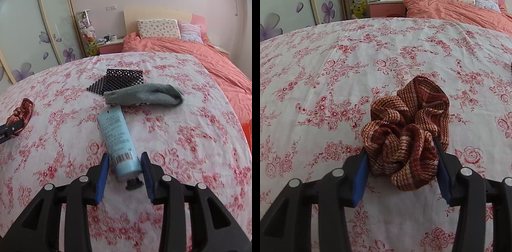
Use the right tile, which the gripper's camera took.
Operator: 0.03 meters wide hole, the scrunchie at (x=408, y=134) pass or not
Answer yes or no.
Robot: no
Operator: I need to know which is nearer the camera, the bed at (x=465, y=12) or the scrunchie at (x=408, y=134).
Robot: the scrunchie
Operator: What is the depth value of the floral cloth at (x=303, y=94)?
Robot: ~0.166 meters
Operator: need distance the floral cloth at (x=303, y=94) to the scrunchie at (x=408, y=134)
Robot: ~0.148 meters
